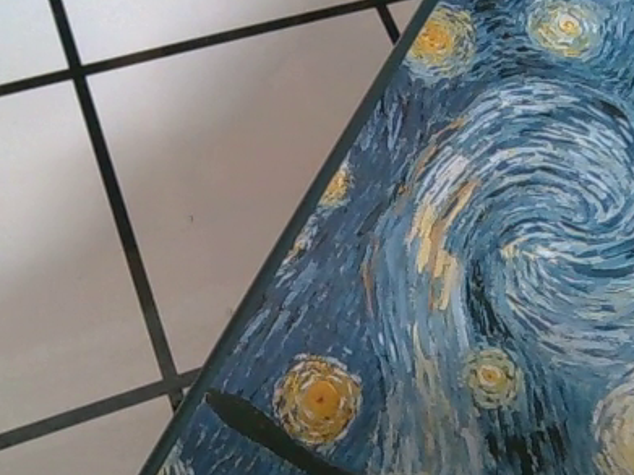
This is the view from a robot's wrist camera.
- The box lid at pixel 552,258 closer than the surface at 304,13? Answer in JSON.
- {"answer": true}
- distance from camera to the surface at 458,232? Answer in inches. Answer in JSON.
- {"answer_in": 4.1}
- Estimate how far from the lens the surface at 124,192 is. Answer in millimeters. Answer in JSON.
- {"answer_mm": 182}
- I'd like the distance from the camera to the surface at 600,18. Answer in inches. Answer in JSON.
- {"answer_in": 4.8}
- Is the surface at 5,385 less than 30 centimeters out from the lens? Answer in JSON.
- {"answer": true}
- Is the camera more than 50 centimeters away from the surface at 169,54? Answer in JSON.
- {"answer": false}
